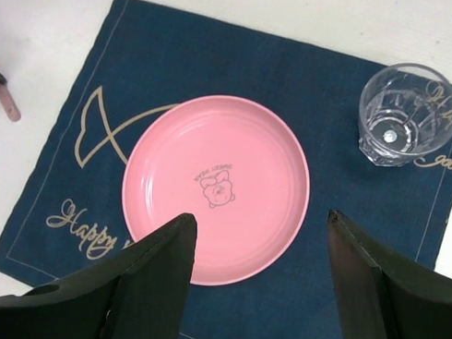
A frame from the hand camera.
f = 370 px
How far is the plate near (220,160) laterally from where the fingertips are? Left 2.1 in
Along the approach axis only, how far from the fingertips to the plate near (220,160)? 7.5 in
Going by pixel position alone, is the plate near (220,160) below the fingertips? No
